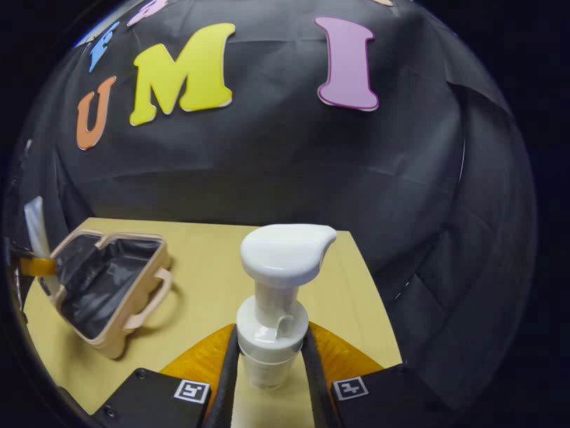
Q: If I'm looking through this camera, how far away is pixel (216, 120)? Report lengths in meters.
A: 0.559 meters
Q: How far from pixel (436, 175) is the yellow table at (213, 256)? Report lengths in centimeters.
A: 73.7 centimeters
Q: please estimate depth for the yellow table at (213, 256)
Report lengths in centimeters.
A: 56.6 centimeters
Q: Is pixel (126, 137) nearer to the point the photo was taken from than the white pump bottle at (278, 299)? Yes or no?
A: No
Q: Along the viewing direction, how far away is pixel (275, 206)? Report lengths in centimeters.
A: 68.9 centimeters
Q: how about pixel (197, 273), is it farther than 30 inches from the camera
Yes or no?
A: No
